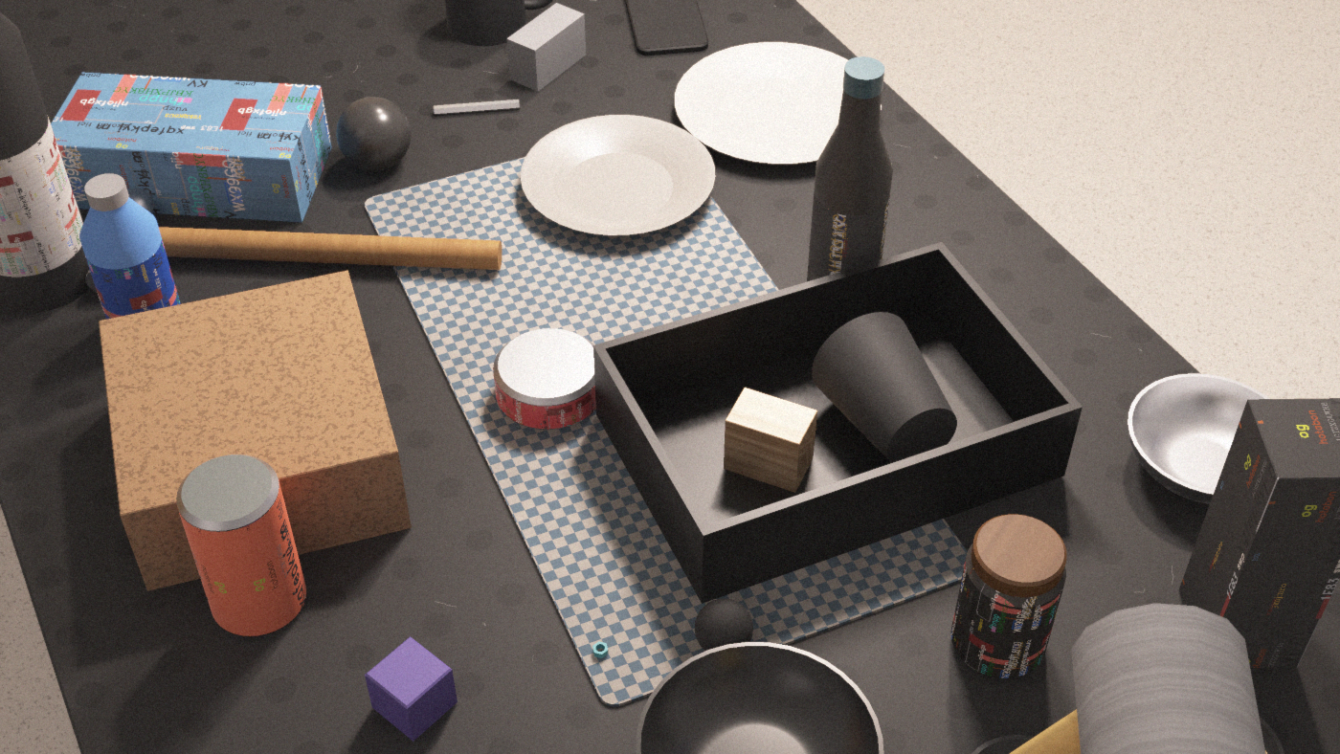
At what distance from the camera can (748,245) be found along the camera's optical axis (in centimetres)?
142.3

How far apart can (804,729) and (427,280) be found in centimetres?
53.2

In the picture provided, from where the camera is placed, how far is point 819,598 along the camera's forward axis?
1.15 metres

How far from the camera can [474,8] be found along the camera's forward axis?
1.61 metres

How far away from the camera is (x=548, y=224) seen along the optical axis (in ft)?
4.72

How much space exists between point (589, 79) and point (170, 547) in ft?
2.22

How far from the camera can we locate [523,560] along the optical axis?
3.858ft

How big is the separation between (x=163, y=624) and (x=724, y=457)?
417mm

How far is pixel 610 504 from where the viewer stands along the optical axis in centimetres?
120.9

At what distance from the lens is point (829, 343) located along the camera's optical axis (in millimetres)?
1228

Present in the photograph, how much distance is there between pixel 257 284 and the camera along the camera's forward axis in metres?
1.39

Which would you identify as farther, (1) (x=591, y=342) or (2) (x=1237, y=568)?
(1) (x=591, y=342)

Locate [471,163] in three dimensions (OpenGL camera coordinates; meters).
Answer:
(-0.183, 0.197, -1.505)

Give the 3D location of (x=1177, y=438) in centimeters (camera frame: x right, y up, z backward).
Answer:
(39.0, -4.7, -125.5)

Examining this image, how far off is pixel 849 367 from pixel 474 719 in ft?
1.23

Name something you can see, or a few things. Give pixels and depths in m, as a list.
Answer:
- hammer (322, 247): 1.382 m

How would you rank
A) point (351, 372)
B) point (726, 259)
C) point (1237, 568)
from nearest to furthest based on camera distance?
point (1237, 568) → point (351, 372) → point (726, 259)

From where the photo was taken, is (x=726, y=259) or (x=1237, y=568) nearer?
(x=1237, y=568)
